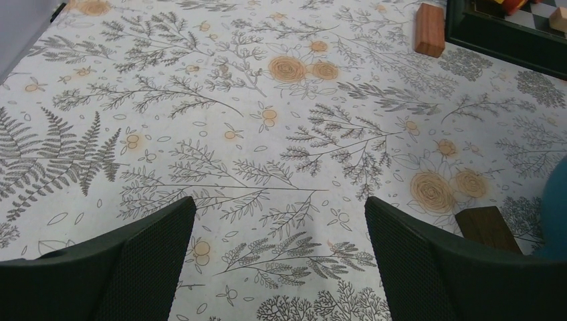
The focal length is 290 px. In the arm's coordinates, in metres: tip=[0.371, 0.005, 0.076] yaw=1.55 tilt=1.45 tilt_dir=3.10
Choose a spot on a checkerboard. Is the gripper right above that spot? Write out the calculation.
Checkerboard: pixel (530, 17)
Going straight down, the gripper lands at: (270, 239)
Error right in the picture ≈ 0.304 m
Error up in the picture ≈ 0.270 m
Picture right, in the arm's axes = (cos(yaw), sin(yaw)) = (cos(1.55), sin(1.55)) = (0.021, 1.000)
Picture up, in the arm's axes = (-sin(yaw), cos(yaw)) = (-1.000, 0.021)
Move = error right * picture right + error up * picture up = 0.304 * (0.021, 1.000) + 0.270 * (-1.000, 0.021) = (-0.264, 0.310) m
Target = tip + move = (0.371, 0.005) + (-0.264, 0.310) = (0.107, 0.315) m
Distance to move = sqrt((-0.264)^2 + 0.310^2) = 0.407 m
Lined up (within 0.02 m)? 0.407 >= 0.02, so no
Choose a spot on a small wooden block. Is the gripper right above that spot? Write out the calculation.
Small wooden block: pixel (430, 18)
Going straight down, the gripper lands at: (270, 239)
Error right in the picture ≈ 0.193 m
Error up in the picture ≈ 0.283 m
Picture right, in the arm's axes = (cos(yaw), sin(yaw)) = (cos(1.55), sin(1.55)) = (0.021, 1.000)
Picture up, in the arm's axes = (-sin(yaw), cos(yaw)) = (-1.000, 0.021)
Move = error right * picture right + error up * picture up = 0.193 * (0.021, 1.000) + 0.283 * (-1.000, 0.021) = (-0.279, 0.199) m
Target = tip + move = (0.371, 0.005) + (-0.279, 0.199) = (0.092, 0.204) m
Distance to move = sqrt((-0.279)^2 + 0.199^2) = 0.343 m
Lined up (within 0.02 m)? 0.343 >= 0.02, so no
